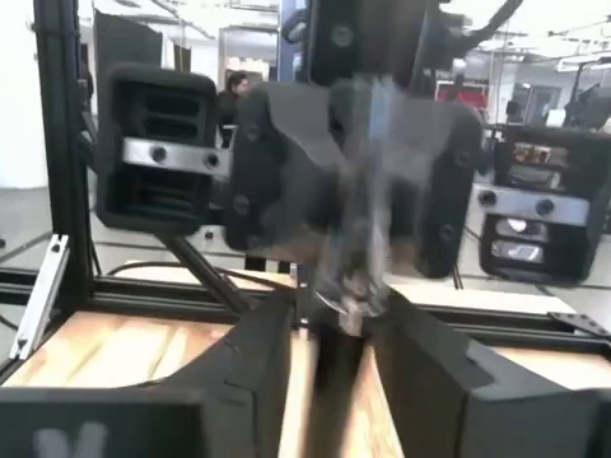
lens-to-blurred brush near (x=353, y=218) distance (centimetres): 10.1
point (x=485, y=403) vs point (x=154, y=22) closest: point (x=485, y=403)
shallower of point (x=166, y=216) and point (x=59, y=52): point (x=166, y=216)
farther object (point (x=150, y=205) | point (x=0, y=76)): point (x=0, y=76)
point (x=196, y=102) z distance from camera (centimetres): 15.5
